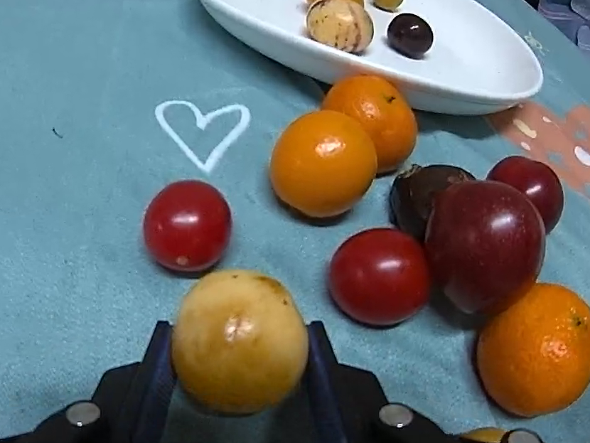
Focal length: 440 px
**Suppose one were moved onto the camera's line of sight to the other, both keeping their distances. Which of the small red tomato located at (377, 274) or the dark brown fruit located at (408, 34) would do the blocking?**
The small red tomato

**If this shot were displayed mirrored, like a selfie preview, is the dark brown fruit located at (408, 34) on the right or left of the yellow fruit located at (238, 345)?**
Left

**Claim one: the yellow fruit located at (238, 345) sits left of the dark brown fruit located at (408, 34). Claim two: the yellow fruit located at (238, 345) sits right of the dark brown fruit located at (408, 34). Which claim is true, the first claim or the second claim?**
The first claim

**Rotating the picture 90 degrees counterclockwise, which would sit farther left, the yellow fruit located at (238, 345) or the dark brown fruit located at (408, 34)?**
The dark brown fruit

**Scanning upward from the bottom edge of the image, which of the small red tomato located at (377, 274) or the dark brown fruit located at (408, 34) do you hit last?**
The dark brown fruit

